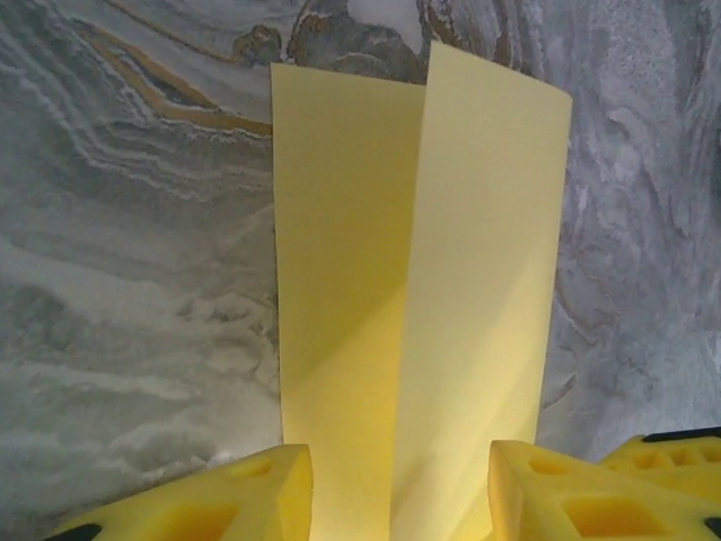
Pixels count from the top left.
**Pixel <560, 473> nearer to the lens than pixel <398, 382>?**
yes

**What's the z-distance of pixel <503, 15> from the camera?**
132 mm

**Relative to the camera, is pixel <234, 499> nearer than pixel <397, 244>?**
yes

**Depth to pixel <416, 511>, please.**
107 mm

**depth from camera for pixel <401, 151>**
93 mm

